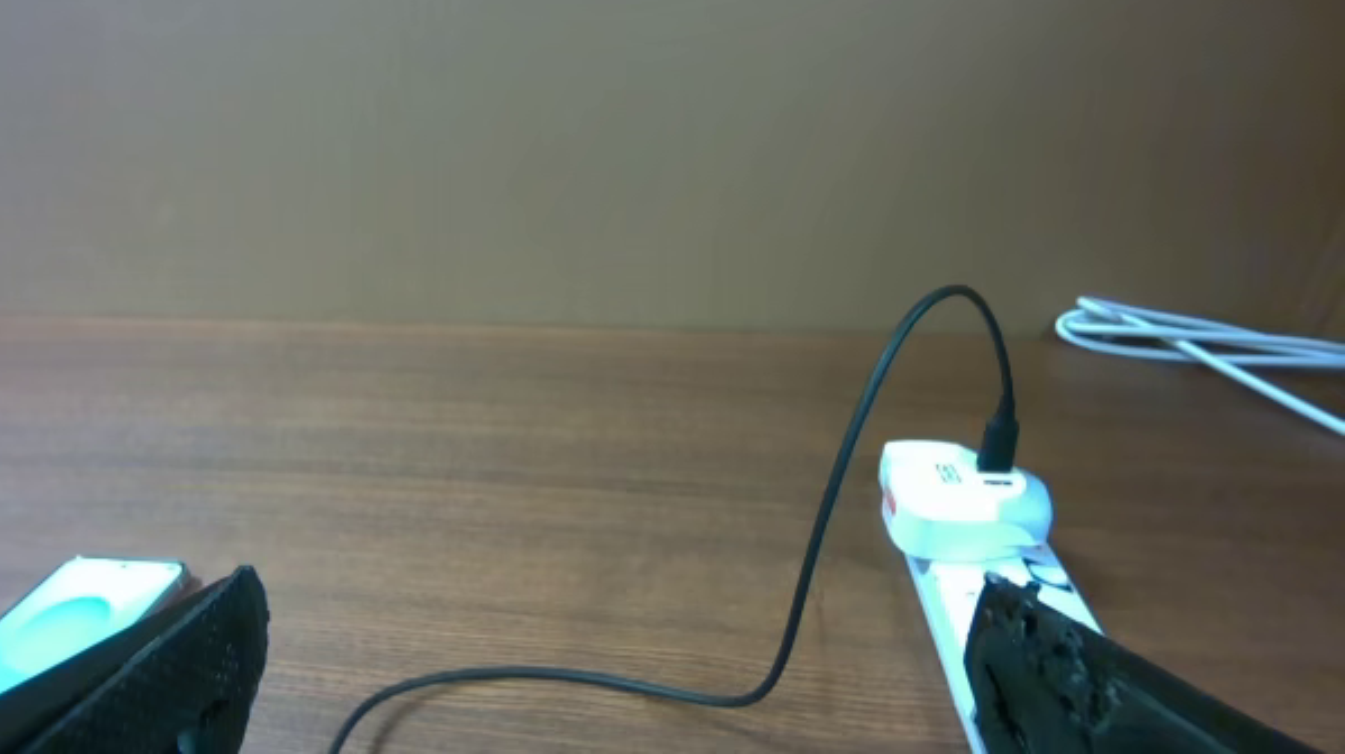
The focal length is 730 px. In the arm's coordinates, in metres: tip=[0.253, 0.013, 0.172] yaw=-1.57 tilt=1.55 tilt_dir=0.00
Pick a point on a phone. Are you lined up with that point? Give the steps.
Phone: at (99, 593)
Going straight down, the gripper lands: below the picture
Offset right in the picture ≈ -0.251 m
Offset up in the picture ≈ 0.189 m
Picture right, in the arm's axes = (cos(yaw), sin(yaw)) = (cos(-1.57), sin(-1.57)) = (0.001, -1.000)
Picture up, in the arm's axes = (-sin(yaw), cos(yaw)) = (1.000, 0.001)
Move = offset right × picture right + offset up × picture up = -0.251 × (0.001, -1.000) + 0.189 × (1.000, 0.001) = (0.189, 0.251) m
New position = tip + move = (0.253, 0.013) + (0.189, 0.251) = (0.442, 0.264) m
Length of the move = √(0.189² + 0.251²) = 0.314 m
Lined up (within 0.02 m)? 0.314 ≥ 0.02, so no
